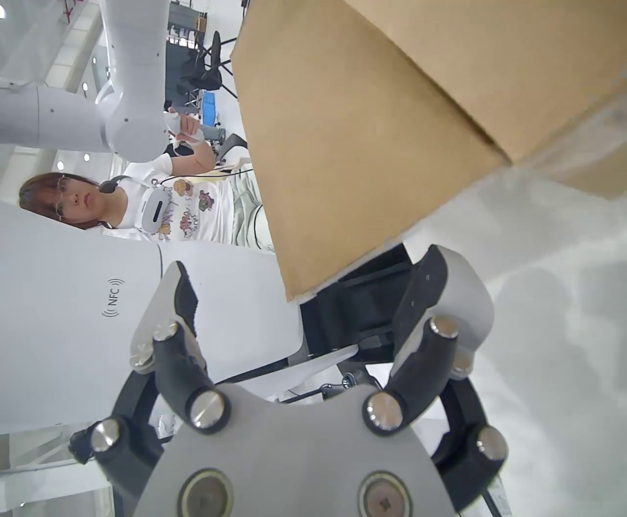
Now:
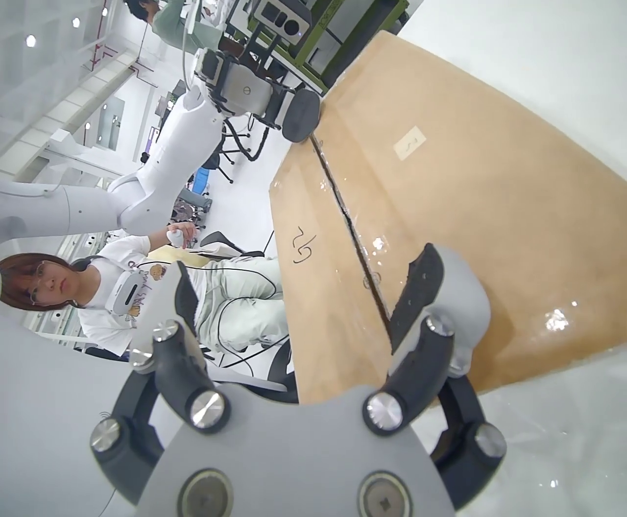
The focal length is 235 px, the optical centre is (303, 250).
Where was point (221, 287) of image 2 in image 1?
[249, 192]
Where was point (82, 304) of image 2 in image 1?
[114, 226]
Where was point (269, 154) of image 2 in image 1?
hidden
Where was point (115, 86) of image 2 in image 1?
[96, 33]
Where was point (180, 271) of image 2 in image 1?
on the gripper
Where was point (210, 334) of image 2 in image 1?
[248, 240]
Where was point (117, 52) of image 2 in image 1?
out of view
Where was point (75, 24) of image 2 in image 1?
out of view
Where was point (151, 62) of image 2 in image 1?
out of view
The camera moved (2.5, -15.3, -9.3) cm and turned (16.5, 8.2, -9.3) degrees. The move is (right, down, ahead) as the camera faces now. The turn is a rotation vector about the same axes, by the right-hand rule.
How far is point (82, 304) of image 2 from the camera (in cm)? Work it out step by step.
In image 1: (114, 226)
Lens distortion: too large to triangulate
Estimated depth ≈ 75.3 cm
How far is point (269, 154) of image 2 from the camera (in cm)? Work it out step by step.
In image 1: hidden, so can't triangulate
Estimated depth ≈ 269.2 cm
